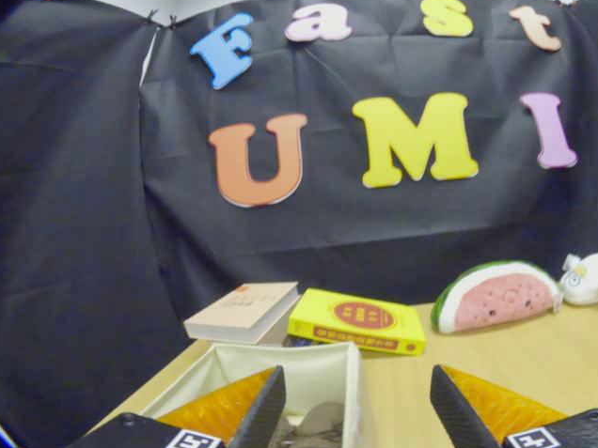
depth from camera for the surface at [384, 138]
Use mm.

~857 mm.

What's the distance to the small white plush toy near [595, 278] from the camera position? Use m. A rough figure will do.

~0.43 m.

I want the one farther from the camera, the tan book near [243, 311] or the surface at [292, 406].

The tan book near [243, 311].

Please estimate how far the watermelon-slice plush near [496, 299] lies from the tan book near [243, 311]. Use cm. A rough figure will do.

~53 cm.

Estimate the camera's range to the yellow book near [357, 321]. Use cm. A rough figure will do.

~55 cm.

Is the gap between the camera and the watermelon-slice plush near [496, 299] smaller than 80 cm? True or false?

True.

